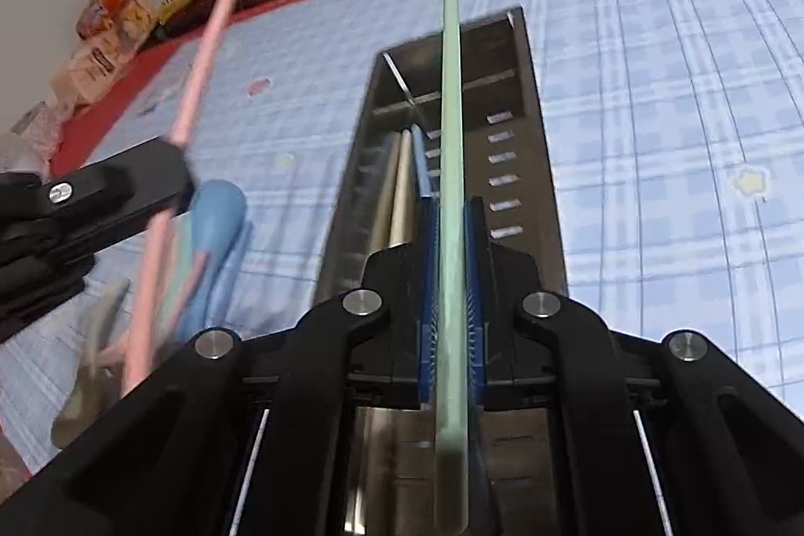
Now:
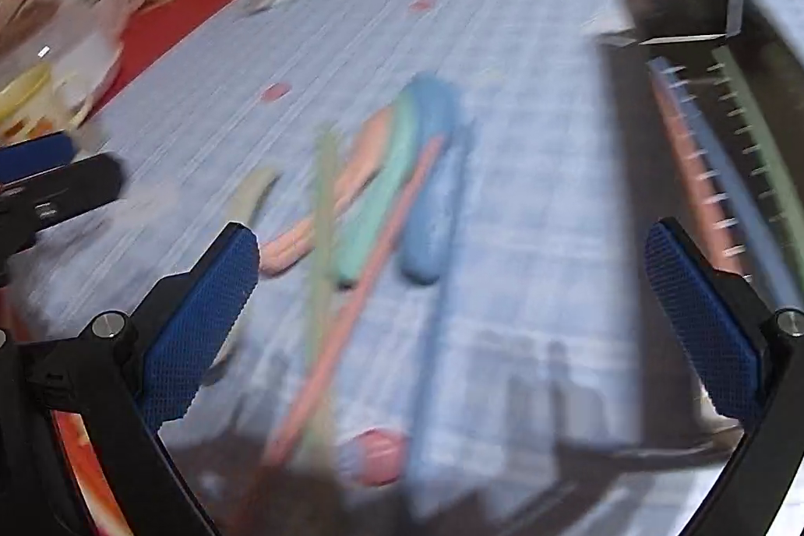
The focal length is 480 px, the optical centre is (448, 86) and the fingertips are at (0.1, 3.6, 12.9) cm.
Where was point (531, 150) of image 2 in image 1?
[285, 252]
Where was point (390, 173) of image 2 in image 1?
[174, 288]
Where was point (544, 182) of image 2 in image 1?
[287, 285]
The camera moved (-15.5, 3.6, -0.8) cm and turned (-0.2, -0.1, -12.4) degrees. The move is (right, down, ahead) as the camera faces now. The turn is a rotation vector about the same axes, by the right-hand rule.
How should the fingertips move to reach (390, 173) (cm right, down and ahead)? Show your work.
Match in image 1: (174, 288)
Lens distortion: too large to triangulate
Depth by eye ≈ 25.1 cm
Right of the camera = (x − centre x) × depth ÷ focal length = (390 − 448) × 25.1 ÷ 480 = -3.0 cm
Down from the camera = (y − centre y) × depth ÷ focal length = (173 − 86) × 25.1 ÷ 480 = 4.5 cm
Offset = (right, down, depth) − fingertips = (-3.0, 4.5, 25.1) − (0.1, 3.6, 12.9) = (-3.1, 0.9, 12.2) cm
Between the fingers? no
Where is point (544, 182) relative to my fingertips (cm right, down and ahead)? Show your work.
Match in image 1: (287, 285)
Lens distortion: too large to triangulate
Depth by eye ≈ 23.8 cm
Right of the camera ≈ 4.9 cm
Down from the camera ≈ 4.9 cm
Offset = (right, down, depth) − fingertips = (4.9, 4.9, 23.8) − (0.1, 3.6, 12.9) = (4.8, 1.3, 10.9) cm
Between the fingers? no
